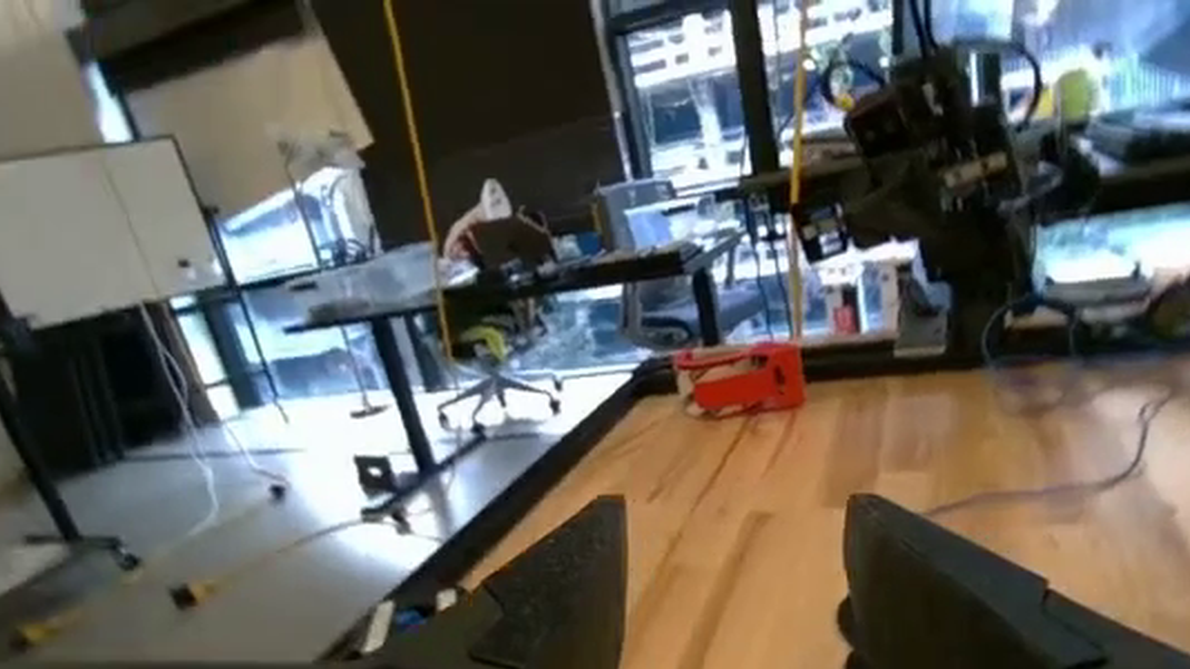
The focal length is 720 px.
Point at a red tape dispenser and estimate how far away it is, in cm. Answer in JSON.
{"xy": [736, 382], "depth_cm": 69.7}
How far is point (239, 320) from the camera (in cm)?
452.5
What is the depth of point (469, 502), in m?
2.778
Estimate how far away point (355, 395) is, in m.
4.529
